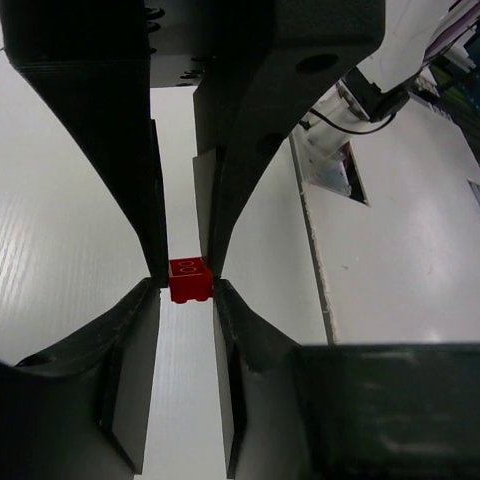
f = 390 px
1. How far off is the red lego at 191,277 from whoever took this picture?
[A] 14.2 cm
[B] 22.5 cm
[A] 14.2 cm
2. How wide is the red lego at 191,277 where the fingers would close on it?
1.6 cm
